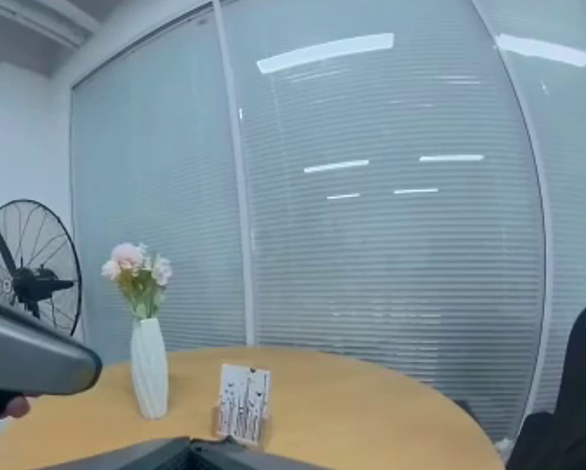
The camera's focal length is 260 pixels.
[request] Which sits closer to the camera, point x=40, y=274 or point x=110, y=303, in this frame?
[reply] Between point x=110, y=303 and point x=40, y=274, the nearer to the camera turns out to be point x=40, y=274.
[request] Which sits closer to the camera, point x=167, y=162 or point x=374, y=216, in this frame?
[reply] Between point x=374, y=216 and point x=167, y=162, the nearer to the camera turns out to be point x=374, y=216.
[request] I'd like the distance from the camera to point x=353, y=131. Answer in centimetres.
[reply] The camera is separated from point x=353, y=131 by 108.2 centimeters.
